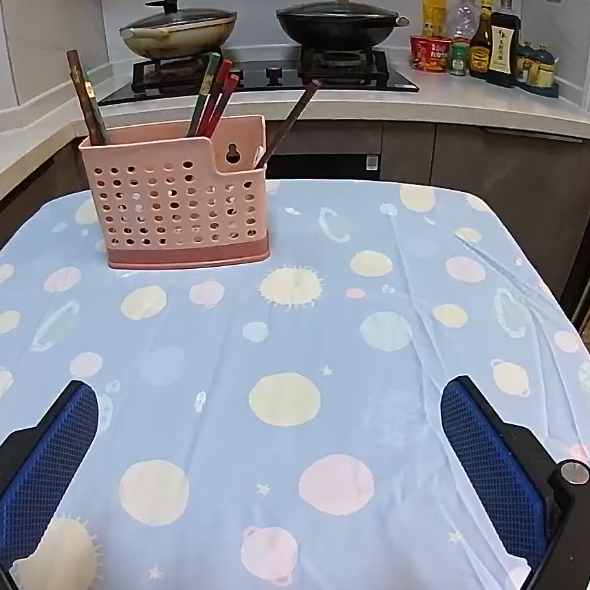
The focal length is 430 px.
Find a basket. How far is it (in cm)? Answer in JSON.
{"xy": [177, 203], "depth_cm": 41.7}
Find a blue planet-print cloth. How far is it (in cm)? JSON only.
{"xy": [269, 522], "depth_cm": 23.3}
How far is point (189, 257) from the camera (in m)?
0.46
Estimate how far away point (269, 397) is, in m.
0.32
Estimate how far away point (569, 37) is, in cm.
86.8
